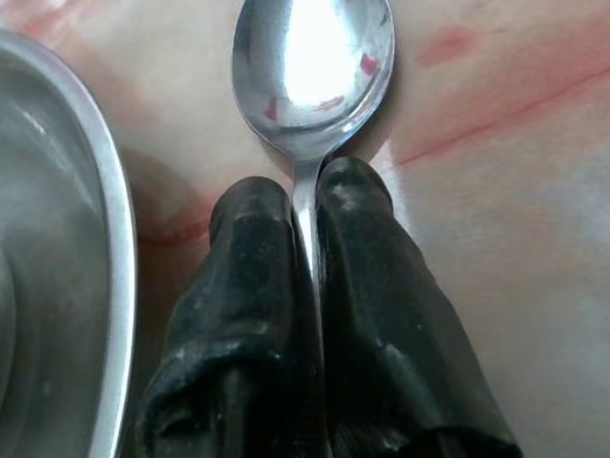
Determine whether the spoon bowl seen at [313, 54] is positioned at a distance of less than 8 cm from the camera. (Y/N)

N

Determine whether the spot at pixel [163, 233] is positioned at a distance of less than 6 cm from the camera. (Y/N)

N

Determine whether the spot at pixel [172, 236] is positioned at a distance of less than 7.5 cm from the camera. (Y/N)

N

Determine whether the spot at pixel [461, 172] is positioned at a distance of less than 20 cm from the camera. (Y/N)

Y

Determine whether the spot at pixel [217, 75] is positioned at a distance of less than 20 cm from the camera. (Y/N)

Y

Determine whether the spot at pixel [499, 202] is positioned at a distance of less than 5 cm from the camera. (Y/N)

N

